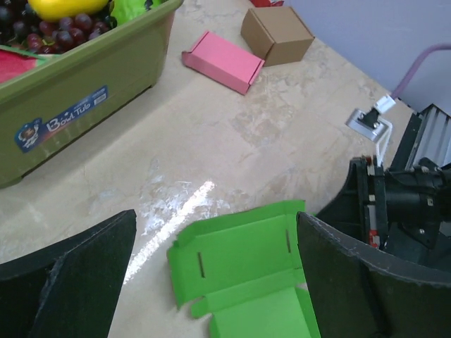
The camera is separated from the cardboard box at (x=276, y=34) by 54 centimeters.
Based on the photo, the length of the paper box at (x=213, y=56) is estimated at 13 centimeters.
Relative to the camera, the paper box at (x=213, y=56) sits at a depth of 51 centimeters.
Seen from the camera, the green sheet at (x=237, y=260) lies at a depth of 36 centimeters.
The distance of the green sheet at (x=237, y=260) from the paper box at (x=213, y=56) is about 36 centimeters.
